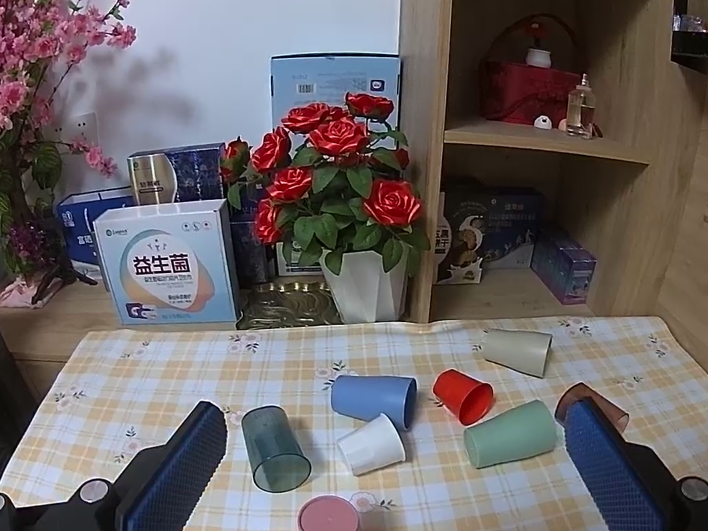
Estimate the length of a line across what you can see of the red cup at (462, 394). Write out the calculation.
Actual size ≈ 5.6 cm
Edges: (448, 409), (477, 380)
Size in pixels = √((477 − 448)² + (409 − 380)²) = 41 px
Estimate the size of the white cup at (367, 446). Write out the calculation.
Actual size ≈ 7.1 cm
Edges: (343, 457), (399, 434)
Size in pixels = √((399 − 343)² + (457 − 434)²) = 61 px
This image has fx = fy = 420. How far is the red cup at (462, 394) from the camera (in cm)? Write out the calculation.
Distance = focal length × actual size / size in pixels = 420 × 5.6 / 41 = 57.4 cm
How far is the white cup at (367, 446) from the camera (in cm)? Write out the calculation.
Distance = focal length × actual size / size in pixels = 420 × 7.1 / 61 = 48.9 cm
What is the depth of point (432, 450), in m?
0.523
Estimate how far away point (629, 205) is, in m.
0.741
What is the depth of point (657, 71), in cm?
59.2
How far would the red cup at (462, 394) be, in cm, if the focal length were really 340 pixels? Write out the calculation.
Distance = focal length × actual size / size in pixels = 340 × 5.6 / 41 = 46.4 cm
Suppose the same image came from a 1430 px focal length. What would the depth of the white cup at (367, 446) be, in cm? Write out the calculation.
Distance = focal length × actual size / size in pixels = 1430 × 7.1 / 61 = 166.4 cm
